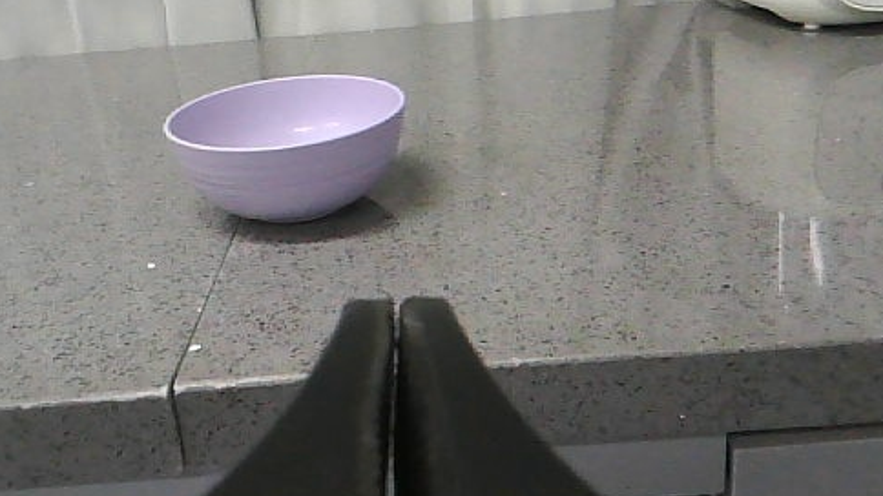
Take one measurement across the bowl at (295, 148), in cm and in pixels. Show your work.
Real span ≈ 11.6 cm
Edge pixels: (174, 148), (396, 148)
Span in the image = 396 - 174 = 222 px
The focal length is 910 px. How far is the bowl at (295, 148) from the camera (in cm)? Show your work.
Distance from the camera = focal length · real span / span in the image = 910 · 11.6 / 222 = 47.5 cm
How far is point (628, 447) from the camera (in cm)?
38.4
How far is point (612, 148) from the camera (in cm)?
56.5
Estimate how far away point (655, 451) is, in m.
0.388
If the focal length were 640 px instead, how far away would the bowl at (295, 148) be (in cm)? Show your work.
Distance from the camera = focal length · real span / span in the image = 640 · 11.6 / 222 = 33.4 cm
